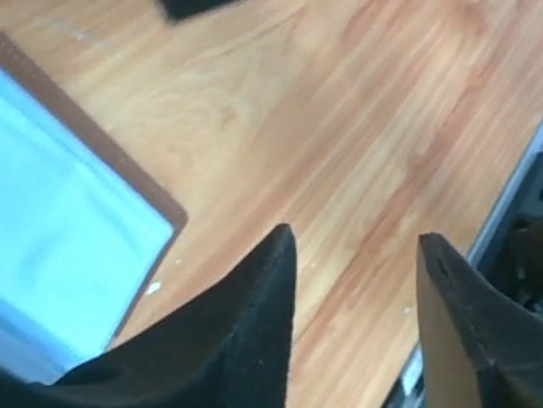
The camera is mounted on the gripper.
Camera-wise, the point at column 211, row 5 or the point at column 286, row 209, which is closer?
Looking at the point at column 211, row 5 and the point at column 286, row 209, the camera sits closer to the point at column 211, row 5.
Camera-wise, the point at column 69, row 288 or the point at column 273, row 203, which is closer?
Looking at the point at column 69, row 288 and the point at column 273, row 203, the camera sits closer to the point at column 69, row 288.
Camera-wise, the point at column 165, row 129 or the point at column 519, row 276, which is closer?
Looking at the point at column 165, row 129 and the point at column 519, row 276, the camera sits closer to the point at column 165, row 129.
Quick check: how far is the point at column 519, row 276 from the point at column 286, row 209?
The straight-line distance between the point at column 519, row 276 and the point at column 286, row 209 is 20.3 cm.
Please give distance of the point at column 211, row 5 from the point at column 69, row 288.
The vector from the point at column 211, row 5 to the point at column 69, row 288 has a length of 11.9 cm.
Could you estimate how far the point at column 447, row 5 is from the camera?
The depth of the point at column 447, row 5 is 46.6 cm.
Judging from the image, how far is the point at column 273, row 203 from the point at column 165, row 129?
The segment joining the point at column 273, row 203 and the point at column 165, row 129 has a length of 6.5 cm.
